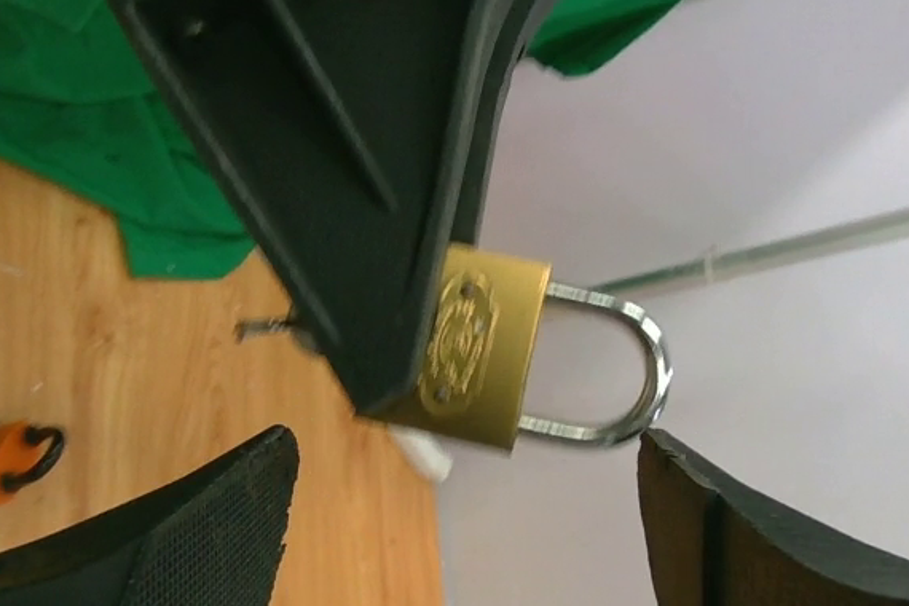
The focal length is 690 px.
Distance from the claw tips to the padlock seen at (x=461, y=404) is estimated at 0.027 m.
